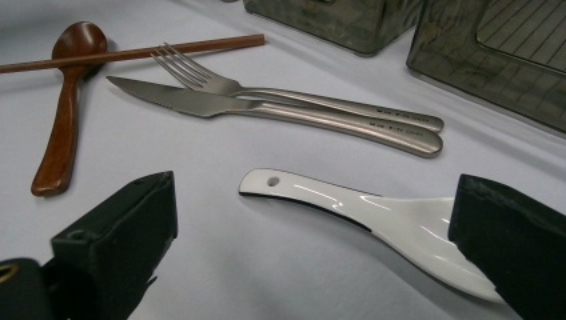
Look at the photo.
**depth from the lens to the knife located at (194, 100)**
Around 19.3 centimetres

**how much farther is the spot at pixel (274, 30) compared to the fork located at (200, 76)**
Around 4.1 centimetres

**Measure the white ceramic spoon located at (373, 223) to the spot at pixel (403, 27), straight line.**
Around 17.2 centimetres

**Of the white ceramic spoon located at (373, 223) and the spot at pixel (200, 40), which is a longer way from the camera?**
The spot at pixel (200, 40)

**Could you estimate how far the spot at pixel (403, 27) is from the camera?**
Around 22.4 centimetres

